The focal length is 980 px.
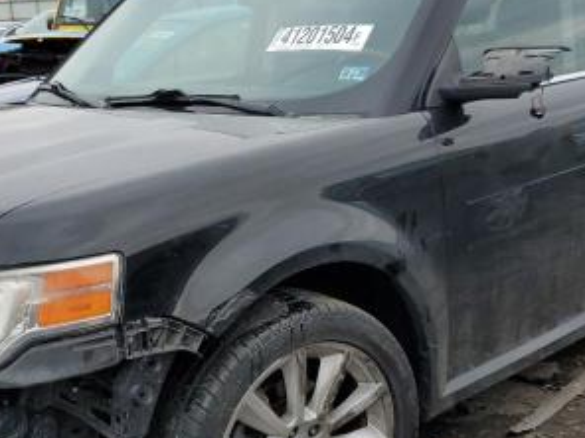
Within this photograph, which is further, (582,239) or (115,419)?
(582,239)

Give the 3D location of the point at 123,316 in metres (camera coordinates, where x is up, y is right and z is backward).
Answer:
(-0.22, -0.39, -2.22)

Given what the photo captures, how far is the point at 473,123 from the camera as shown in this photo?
121 inches

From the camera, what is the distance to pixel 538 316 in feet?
11.3

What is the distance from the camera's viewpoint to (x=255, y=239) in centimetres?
247

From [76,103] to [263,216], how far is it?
131cm

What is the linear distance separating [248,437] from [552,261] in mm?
1373

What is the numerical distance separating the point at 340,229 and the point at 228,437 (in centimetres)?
63

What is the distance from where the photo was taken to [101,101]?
3.47 meters

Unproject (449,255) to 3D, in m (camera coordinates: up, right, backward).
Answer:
(-0.11, 0.48, -3.00)

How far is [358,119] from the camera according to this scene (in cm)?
287

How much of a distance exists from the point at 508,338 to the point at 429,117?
0.86m

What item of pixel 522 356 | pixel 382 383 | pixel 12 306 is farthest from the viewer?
pixel 522 356

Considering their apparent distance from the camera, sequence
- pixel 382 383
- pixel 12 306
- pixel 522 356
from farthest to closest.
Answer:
pixel 522 356, pixel 382 383, pixel 12 306

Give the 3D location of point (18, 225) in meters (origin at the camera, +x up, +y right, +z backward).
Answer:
(-0.02, -0.62, -2.19)

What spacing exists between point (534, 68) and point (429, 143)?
14.5 inches

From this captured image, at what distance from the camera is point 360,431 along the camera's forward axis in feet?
9.31

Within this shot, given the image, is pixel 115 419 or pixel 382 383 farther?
pixel 382 383

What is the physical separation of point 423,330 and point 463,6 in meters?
1.04

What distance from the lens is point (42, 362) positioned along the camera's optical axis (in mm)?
2133

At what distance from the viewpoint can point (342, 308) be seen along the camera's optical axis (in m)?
2.68

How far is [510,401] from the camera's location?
395 cm

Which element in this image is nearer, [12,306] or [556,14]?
[12,306]
